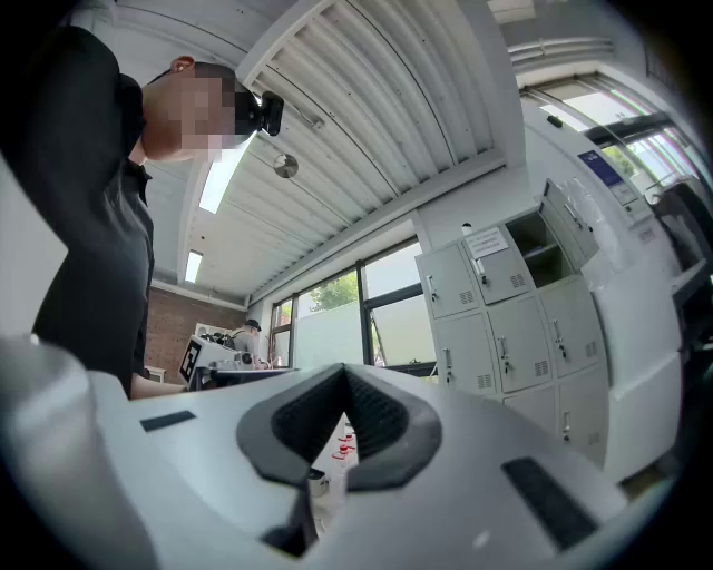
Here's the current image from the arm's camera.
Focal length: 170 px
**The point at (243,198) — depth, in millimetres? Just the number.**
1627

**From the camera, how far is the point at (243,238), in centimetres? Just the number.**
221.9

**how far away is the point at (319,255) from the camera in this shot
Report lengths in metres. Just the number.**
2.511

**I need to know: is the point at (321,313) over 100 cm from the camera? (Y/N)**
Y

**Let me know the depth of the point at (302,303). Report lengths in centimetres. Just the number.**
318.8

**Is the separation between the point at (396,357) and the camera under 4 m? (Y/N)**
Y

